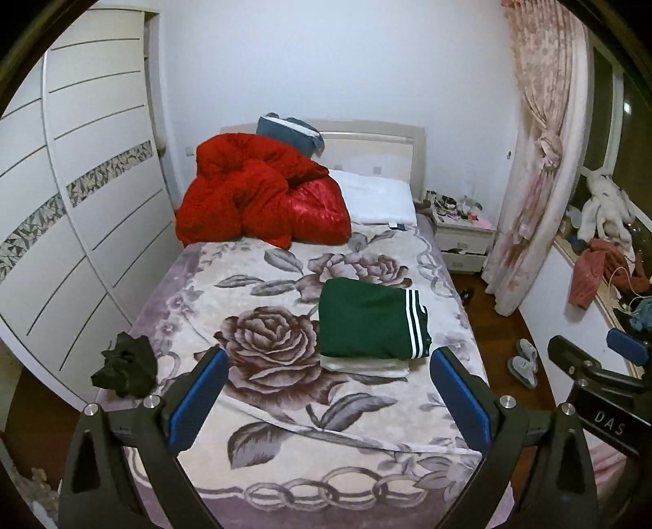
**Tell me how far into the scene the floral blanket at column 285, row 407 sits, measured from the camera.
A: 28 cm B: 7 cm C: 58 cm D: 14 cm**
C

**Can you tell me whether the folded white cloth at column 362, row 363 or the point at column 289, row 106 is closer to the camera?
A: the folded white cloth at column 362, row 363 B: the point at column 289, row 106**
A

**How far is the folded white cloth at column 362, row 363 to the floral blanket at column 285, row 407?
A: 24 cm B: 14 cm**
A

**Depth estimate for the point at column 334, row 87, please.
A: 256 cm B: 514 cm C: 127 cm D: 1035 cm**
C

